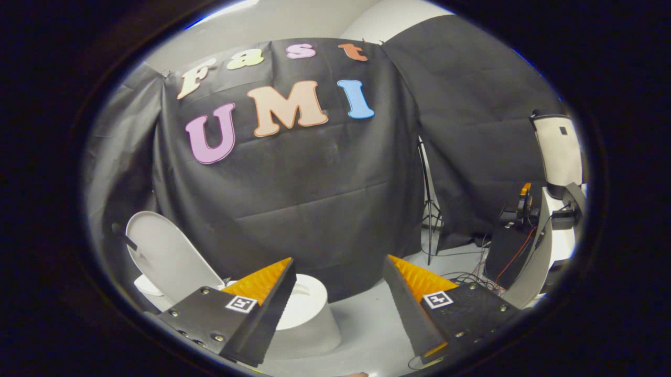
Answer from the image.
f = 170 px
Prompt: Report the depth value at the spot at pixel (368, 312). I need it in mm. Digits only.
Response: 693

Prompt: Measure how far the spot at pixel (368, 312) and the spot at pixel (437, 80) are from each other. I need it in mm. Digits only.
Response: 1700

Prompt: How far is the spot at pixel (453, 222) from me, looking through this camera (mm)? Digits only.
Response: 1031

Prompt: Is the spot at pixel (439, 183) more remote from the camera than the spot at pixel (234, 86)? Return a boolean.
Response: true

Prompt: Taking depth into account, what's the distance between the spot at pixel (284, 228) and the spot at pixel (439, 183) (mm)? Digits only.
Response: 1010

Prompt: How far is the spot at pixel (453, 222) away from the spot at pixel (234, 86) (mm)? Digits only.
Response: 1728

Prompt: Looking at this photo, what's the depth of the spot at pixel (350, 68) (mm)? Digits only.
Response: 808

